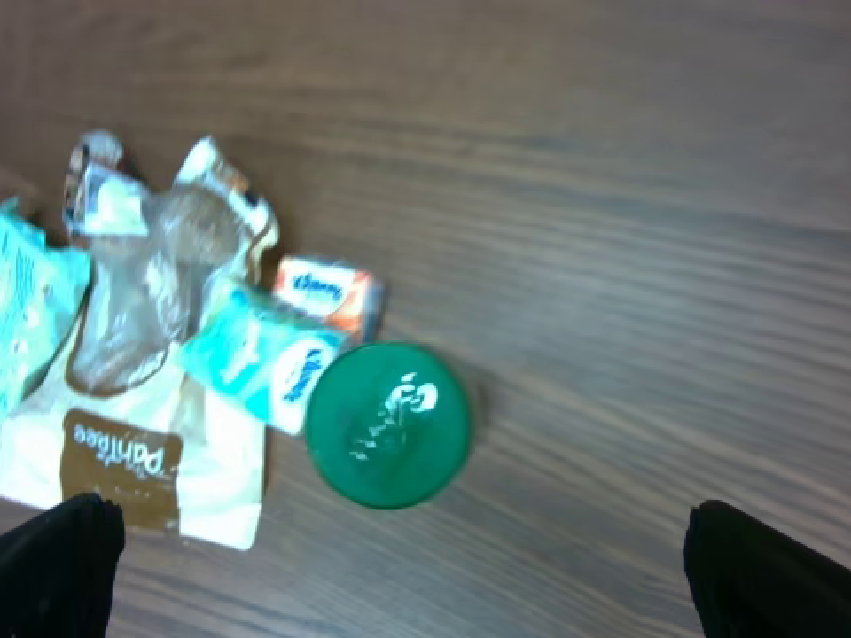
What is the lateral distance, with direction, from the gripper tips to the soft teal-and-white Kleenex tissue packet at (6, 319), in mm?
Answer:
It comes to 236 millimetres to the left.
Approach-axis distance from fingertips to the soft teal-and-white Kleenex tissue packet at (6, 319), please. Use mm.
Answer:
The soft teal-and-white Kleenex tissue packet at (6, 319): 224 millimetres.
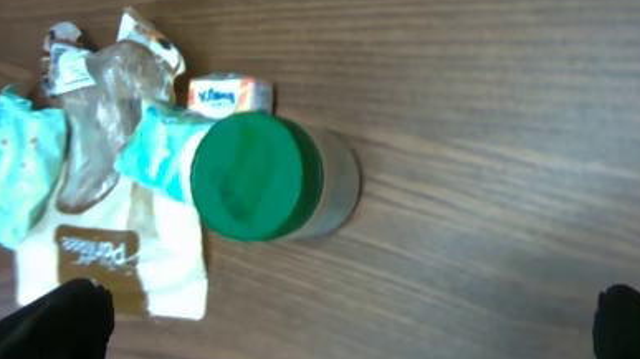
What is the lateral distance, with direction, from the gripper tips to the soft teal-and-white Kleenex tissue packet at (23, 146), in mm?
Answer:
It comes to 252 millimetres to the left.
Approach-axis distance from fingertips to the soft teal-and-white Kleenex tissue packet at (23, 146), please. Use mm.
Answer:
The soft teal-and-white Kleenex tissue packet at (23, 146): 275 millimetres.
